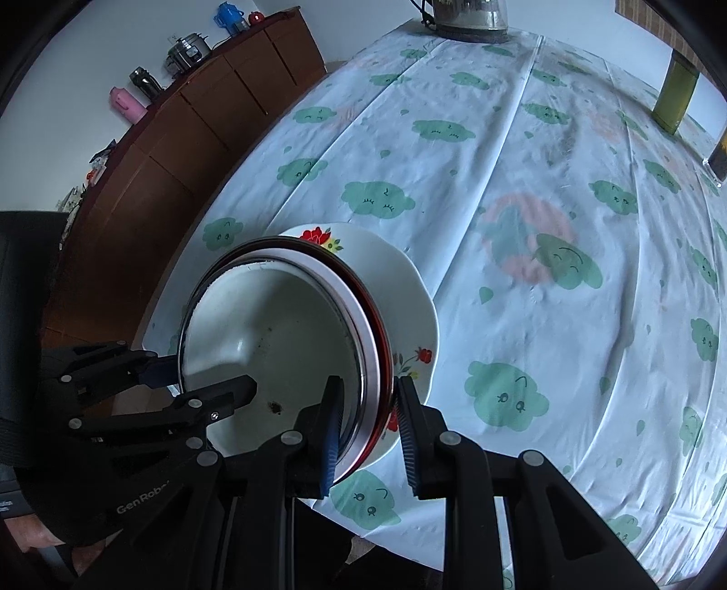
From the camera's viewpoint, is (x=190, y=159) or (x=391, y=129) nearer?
(x=391, y=129)

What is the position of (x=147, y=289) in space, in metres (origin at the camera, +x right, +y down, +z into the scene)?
(-1.452, -0.152, 1.432)

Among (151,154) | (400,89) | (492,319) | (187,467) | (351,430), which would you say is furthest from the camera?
(151,154)

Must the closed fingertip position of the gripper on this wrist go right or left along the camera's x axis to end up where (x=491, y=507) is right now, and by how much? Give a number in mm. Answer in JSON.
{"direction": "right", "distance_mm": 28}

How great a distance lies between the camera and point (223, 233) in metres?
0.28

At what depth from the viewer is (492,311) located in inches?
7.54

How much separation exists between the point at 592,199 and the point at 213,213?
431 mm

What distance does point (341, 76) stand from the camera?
34.0cm

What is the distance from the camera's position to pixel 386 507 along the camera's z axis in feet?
0.56

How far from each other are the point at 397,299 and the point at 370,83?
36.4cm

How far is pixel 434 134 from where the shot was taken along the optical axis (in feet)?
0.83

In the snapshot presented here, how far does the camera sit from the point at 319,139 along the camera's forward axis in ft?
0.96

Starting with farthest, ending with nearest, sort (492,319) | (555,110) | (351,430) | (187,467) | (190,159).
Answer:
(190,159), (555,110), (492,319), (351,430), (187,467)

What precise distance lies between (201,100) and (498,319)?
195.5 centimetres

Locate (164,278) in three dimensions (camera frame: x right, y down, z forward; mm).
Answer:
(-1341, -225, 1493)

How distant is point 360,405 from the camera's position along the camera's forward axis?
102 millimetres

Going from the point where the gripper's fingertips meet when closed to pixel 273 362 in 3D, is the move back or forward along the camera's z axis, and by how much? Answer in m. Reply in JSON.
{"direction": "forward", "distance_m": 0.030}

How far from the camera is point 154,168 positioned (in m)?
1.12

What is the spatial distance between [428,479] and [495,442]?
132 mm

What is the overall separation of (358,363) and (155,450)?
8.7cm

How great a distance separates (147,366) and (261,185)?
25.0 centimetres

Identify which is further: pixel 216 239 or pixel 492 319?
pixel 216 239

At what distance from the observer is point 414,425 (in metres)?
0.09

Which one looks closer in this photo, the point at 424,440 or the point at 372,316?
the point at 424,440

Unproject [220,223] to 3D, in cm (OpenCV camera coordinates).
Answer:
(-17.6, -10.8, 29.2)

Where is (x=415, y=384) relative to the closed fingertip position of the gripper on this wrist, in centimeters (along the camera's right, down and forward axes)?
(2.7, 0.4, 2.4)

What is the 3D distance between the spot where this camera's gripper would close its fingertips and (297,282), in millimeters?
63
